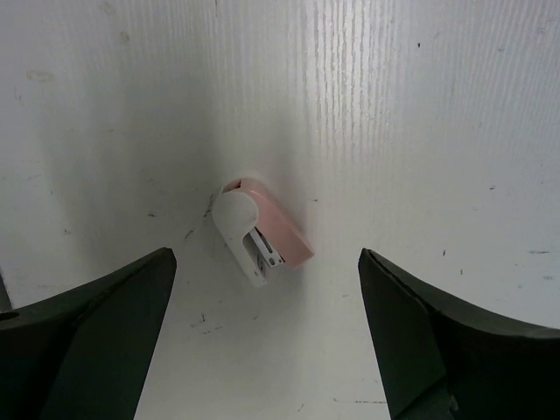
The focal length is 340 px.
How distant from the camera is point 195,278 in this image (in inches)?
9.13

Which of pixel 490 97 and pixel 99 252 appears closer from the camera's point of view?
pixel 490 97

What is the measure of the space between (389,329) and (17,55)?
0.221m

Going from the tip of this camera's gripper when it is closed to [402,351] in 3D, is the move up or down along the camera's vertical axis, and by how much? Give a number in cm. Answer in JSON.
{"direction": "down", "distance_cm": 2.2}

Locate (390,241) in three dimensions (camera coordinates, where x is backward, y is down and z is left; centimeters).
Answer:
(-22.7, 1.7, -7.3)

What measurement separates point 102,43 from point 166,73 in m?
0.035

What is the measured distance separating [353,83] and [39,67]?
169mm

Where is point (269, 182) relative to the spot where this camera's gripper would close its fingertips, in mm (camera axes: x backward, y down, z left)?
(-60, -37, 0)

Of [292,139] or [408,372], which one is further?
[292,139]

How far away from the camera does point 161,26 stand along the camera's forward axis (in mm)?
176

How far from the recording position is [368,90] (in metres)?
0.192

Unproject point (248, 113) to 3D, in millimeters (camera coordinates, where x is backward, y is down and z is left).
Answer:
(-194, -58, 18)

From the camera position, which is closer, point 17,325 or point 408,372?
point 17,325

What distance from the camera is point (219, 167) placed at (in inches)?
8.05

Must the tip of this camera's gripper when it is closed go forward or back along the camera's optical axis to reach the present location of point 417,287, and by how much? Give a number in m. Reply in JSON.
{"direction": "back", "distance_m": 0.051}

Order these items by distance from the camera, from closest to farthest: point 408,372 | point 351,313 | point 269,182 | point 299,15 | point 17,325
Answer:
point 17,325
point 408,372
point 299,15
point 269,182
point 351,313

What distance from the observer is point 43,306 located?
0.268 ft

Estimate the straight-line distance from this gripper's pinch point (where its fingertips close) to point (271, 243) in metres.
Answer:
0.052

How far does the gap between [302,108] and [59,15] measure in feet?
0.438

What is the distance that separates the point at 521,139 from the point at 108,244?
266 mm

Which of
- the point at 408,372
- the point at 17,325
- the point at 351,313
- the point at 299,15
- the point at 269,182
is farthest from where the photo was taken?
the point at 351,313

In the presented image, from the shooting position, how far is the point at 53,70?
7.14 inches

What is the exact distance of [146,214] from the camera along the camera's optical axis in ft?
0.700

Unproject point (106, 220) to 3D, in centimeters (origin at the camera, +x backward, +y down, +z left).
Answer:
(-21.4, 0.3, 10.9)

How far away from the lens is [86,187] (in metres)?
0.206

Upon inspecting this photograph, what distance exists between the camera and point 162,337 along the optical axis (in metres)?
0.249
